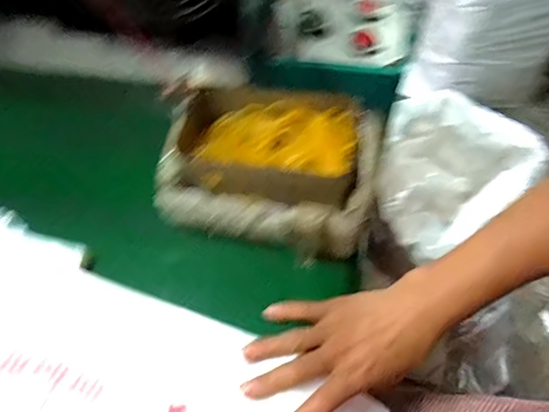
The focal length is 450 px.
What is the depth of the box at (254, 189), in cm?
44.6
